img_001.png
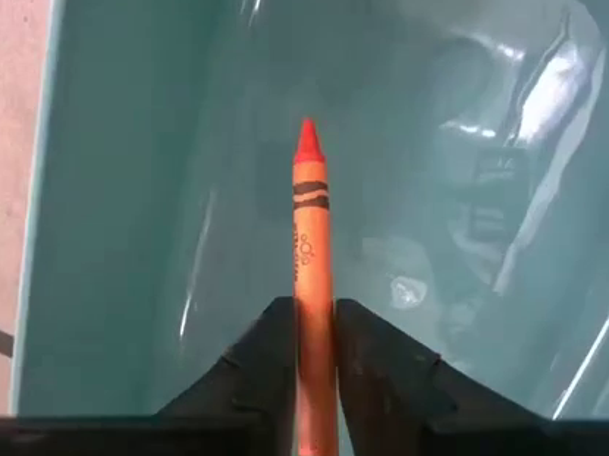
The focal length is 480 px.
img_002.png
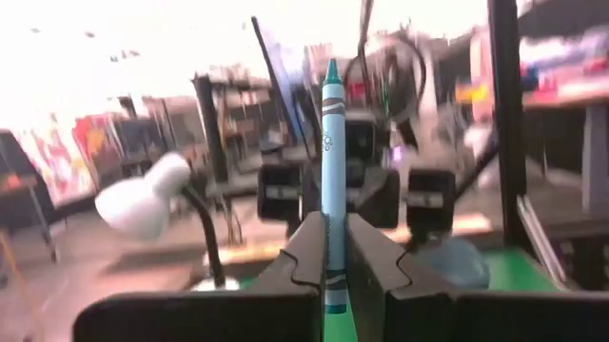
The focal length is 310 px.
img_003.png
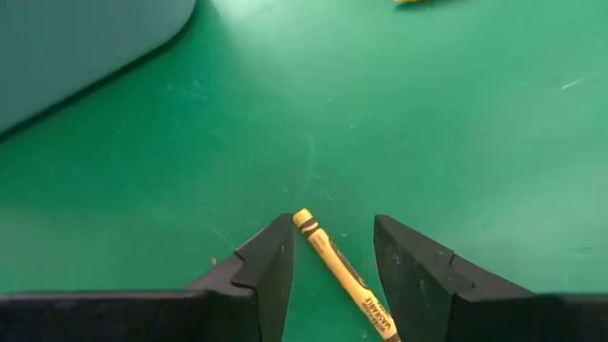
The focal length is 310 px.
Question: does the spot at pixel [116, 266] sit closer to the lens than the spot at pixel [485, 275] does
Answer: no

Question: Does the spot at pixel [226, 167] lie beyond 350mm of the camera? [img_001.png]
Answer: no

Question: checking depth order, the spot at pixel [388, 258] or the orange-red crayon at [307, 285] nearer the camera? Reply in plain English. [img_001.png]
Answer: the orange-red crayon at [307, 285]

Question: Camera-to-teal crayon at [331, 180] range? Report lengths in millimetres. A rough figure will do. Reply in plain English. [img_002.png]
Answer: The depth is 108mm.

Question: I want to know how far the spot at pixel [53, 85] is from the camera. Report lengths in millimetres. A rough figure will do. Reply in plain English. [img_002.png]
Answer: The spot at pixel [53, 85] sits about 3611mm away.

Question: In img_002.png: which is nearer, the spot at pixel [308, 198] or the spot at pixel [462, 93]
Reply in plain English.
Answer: Pretty sure it's the spot at pixel [308, 198].

